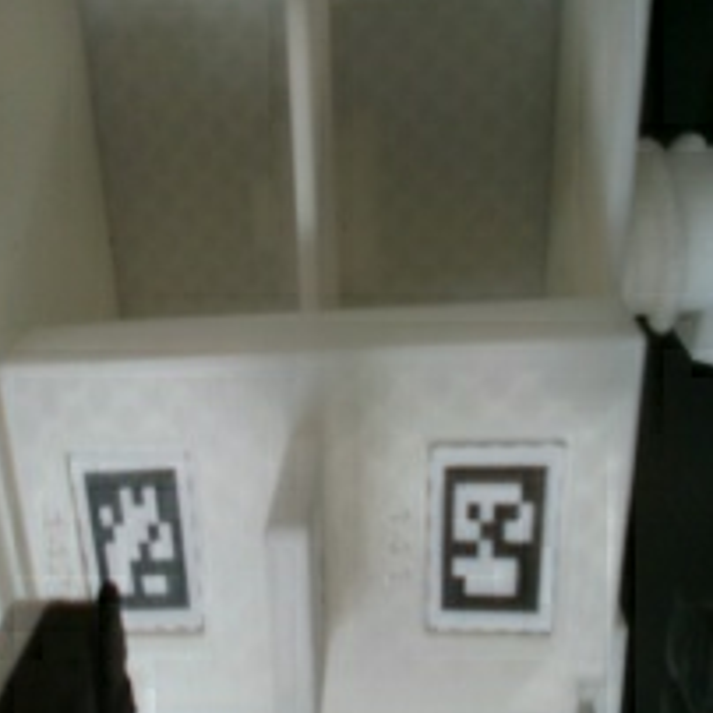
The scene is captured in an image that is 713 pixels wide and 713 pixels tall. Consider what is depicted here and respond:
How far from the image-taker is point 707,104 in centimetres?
14.6

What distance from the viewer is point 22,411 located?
117 mm

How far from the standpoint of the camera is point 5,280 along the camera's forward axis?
0.124m

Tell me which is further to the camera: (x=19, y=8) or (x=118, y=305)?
(x=118, y=305)

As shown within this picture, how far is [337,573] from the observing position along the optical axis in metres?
0.121

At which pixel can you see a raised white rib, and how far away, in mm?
(287, 626), 105 mm

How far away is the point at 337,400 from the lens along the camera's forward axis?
111 mm

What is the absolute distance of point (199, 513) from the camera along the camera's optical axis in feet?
0.391

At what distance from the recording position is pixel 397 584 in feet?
0.395

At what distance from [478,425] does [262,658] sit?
2.25 inches

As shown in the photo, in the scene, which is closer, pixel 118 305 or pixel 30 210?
pixel 30 210

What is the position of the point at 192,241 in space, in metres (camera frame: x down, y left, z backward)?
(-0.019, 0.048, -0.164)

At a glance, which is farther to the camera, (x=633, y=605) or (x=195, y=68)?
(x=633, y=605)

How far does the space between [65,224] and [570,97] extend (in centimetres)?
13.0

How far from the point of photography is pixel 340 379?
0.360ft

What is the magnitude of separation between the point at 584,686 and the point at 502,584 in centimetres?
2.4

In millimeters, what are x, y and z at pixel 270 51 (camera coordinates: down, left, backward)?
(-46, 23, -150)

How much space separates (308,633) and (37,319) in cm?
8.1
